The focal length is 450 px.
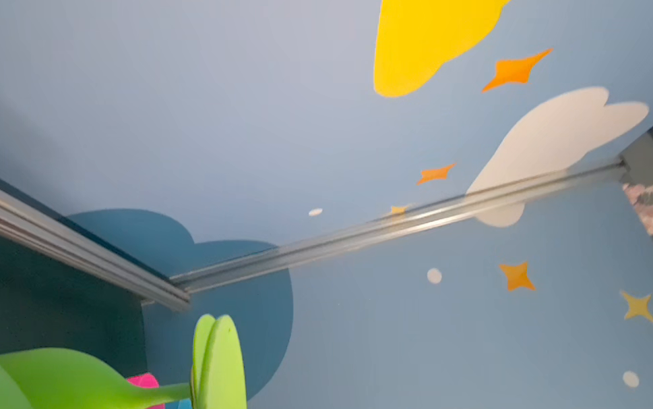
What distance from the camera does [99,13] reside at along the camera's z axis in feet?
0.954

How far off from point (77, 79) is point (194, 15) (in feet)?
0.376

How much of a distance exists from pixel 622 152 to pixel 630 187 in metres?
0.073

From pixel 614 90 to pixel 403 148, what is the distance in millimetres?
251

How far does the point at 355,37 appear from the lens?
416mm

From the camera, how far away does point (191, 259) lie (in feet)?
2.873

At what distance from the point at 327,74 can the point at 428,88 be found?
0.443 feet

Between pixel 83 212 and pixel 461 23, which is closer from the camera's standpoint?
pixel 461 23

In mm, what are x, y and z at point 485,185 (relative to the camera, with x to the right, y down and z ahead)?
(267, -32, 939)

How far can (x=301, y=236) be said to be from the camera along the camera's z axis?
0.932 meters

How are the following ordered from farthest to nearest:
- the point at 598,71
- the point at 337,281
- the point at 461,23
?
the point at 337,281 > the point at 598,71 > the point at 461,23

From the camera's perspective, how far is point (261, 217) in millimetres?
764

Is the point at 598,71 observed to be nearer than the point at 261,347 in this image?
Yes

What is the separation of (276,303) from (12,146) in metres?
0.640

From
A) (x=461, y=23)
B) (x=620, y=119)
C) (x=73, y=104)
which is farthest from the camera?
(x=620, y=119)

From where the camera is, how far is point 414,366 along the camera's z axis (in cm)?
90.6

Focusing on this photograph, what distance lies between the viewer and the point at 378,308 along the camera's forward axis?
934mm

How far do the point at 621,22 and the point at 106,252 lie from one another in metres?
0.642

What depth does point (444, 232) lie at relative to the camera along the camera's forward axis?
97.1 centimetres

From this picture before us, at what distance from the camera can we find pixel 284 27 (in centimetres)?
37.4

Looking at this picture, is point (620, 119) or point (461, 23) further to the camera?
point (620, 119)

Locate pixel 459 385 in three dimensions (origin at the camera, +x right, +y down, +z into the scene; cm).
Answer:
(21.1, 28.9, 89.8)

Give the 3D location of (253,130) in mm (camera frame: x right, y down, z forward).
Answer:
(-84, -76, 507)
